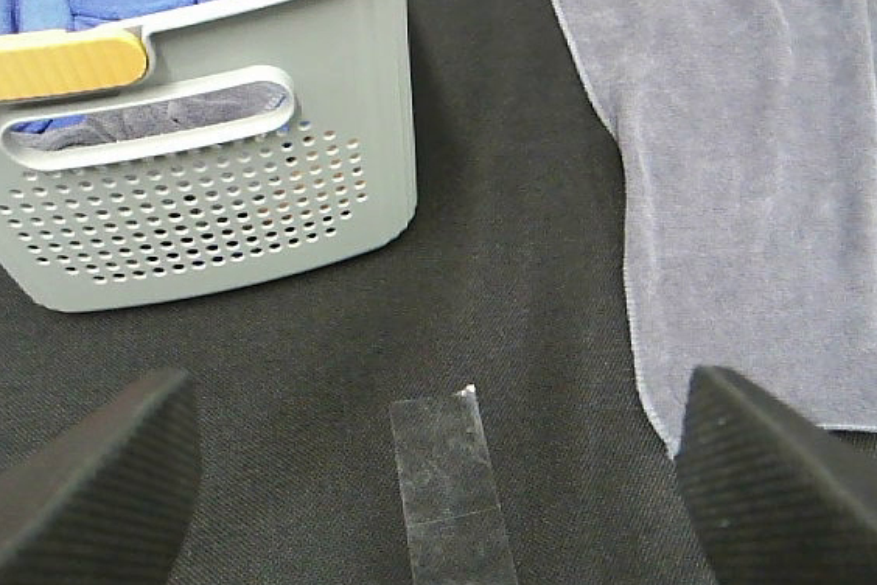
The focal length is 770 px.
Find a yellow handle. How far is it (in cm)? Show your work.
Location: (53, 61)
Edge pixels: (40, 31), (47, 96)
Apparent size = √((47 − 40)² + (96 − 31)²) = 65 px
Physical size ≈ 2.5 cm
Depth = focal length × physical size / apparent size = 770 × 2.5 / 65 = 29.6 cm
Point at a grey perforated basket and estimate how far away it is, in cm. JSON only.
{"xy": [302, 185], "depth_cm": 38.9}
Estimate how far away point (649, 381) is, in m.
0.386
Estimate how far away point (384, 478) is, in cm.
36.2
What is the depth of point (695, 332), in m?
0.402
